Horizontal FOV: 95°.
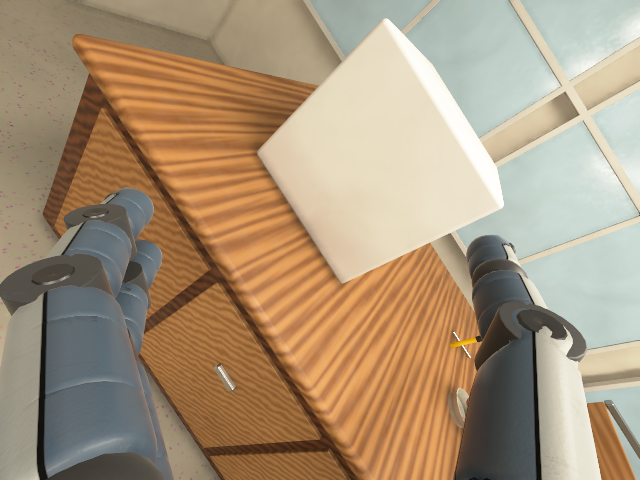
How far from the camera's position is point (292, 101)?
1.411m

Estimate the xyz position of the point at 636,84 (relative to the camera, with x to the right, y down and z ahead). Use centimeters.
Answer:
(170.0, -83.5, 158.6)

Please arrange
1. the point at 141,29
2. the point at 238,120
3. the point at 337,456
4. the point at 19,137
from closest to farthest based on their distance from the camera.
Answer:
the point at 337,456, the point at 238,120, the point at 19,137, the point at 141,29

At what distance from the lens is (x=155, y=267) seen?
12.0 centimetres

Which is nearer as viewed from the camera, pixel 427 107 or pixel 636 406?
pixel 427 107

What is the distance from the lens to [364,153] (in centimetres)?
83.6

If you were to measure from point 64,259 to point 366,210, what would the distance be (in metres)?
0.850

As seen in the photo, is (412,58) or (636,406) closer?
(412,58)

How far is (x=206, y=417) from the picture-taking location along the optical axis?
1.155 meters

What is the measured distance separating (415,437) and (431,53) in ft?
7.188

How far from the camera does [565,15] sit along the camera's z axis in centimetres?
163.2

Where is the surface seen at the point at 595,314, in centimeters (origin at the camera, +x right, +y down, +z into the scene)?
(189.1, 51.1, 202.6)

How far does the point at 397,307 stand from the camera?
125.1 cm

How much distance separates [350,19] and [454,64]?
82.2 cm

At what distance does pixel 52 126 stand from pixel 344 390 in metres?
1.851

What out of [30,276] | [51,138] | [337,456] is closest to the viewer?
[30,276]

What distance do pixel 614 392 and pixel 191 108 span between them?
3174 mm

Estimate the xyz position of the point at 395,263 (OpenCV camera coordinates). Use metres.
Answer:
(0.365, 0.114, 1.427)

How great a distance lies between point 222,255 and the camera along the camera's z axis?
0.745 m

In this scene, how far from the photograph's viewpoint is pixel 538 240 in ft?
6.694

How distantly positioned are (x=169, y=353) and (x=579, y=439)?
1300mm

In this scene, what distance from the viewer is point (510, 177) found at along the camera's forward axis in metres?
1.997

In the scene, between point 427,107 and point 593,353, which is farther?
point 593,353
